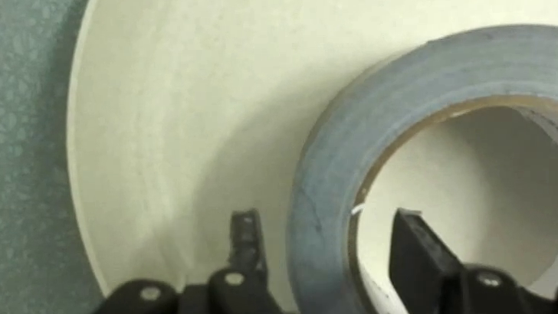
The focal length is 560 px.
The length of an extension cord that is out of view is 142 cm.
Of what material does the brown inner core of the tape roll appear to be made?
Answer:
The inner core appears to be made of cardboard.
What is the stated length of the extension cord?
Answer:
The stated length of the extension cord is 142 cm.
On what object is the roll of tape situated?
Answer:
The roll of tape is on a pale, round plate.
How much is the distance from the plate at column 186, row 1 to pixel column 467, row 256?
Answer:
approx. 0.143 metres
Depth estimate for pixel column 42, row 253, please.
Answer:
approx. 0.237 metres
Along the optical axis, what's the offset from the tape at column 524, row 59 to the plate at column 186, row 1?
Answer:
approx. 0.057 metres
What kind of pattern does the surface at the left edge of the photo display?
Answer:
The surface displays a mottled, speckled pattern in blue-green tones.
